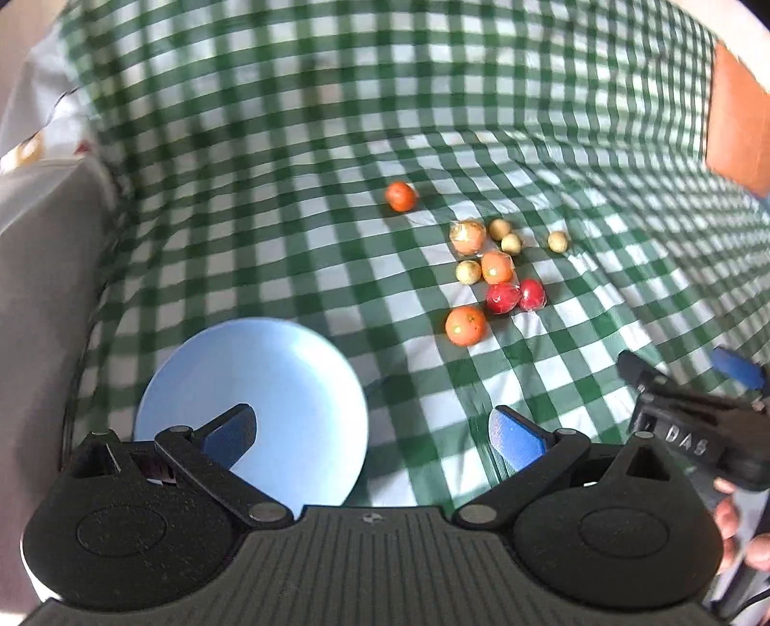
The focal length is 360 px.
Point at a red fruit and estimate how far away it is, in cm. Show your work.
Pixel: (504, 296)
Endpoints: (503, 282), (503, 313)
Apparent span = 313 − 282 = 31 px
Actual span ≈ 3.0 cm
Distance from the camera = focal length × actual span / apparent span = 360 × 3.0 / 31 = 34.8 cm
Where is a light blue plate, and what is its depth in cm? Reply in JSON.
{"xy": [303, 392], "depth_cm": 28.7}
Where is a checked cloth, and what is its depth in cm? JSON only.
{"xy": [258, 131], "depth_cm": 46.8}
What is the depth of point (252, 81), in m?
0.413
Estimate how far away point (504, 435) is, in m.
0.121
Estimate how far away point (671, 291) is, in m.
0.356
